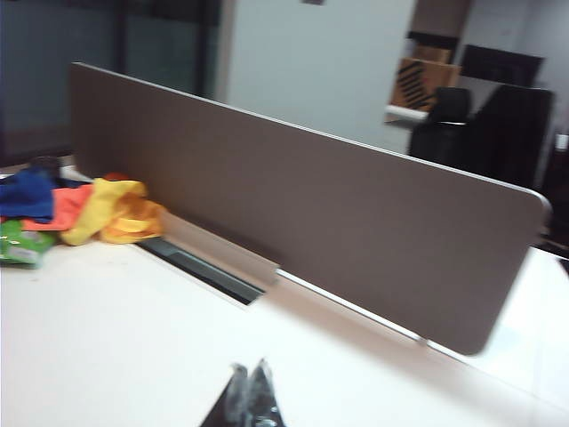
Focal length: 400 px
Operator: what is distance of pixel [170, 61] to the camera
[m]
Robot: 3.64
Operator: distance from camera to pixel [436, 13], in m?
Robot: 6.06
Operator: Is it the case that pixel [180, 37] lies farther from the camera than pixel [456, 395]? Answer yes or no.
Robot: Yes
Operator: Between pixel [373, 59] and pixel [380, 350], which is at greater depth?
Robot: pixel [373, 59]
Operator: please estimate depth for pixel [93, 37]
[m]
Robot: 2.92
